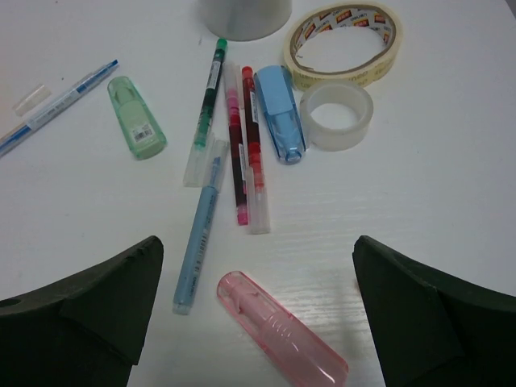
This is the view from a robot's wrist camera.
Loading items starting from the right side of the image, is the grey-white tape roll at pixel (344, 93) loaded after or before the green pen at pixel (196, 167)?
Before.
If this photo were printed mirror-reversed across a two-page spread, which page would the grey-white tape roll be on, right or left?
Left.
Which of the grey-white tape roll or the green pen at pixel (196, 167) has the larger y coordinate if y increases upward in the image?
The grey-white tape roll.
